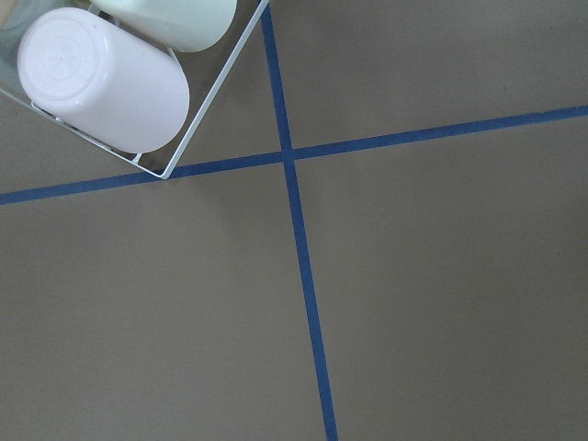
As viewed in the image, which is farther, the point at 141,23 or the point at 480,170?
the point at 480,170

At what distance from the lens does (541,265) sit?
0.382m

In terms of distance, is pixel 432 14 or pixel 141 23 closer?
pixel 141 23

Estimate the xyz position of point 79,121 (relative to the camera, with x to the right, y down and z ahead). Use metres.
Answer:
(-0.118, -0.056, 0.235)

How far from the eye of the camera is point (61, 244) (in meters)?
0.380

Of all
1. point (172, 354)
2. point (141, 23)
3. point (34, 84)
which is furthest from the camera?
point (172, 354)

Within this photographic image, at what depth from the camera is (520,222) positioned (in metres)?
0.384

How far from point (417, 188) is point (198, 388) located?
0.262 m

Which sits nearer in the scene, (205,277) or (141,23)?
(141,23)

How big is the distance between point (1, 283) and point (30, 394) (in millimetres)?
102

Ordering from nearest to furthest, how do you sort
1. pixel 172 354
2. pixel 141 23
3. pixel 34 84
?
pixel 34 84 → pixel 141 23 → pixel 172 354

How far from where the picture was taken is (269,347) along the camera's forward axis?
37.7 centimetres

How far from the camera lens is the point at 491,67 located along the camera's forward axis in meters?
0.390

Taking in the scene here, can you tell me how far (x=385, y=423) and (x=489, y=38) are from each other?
360 mm

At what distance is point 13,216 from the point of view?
381 millimetres

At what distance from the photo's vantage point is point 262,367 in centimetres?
37.6

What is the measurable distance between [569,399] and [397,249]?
0.661 feet

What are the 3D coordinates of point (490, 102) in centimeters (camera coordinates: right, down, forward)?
(17.8, -11.0, 38.9)

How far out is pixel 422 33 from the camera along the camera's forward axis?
1.283 ft

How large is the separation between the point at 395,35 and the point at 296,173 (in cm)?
15.6

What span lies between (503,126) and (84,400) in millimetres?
446

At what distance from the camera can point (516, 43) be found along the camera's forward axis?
15.41 inches

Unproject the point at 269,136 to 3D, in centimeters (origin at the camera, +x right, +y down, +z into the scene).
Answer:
(-2.2, -7.8, 38.6)
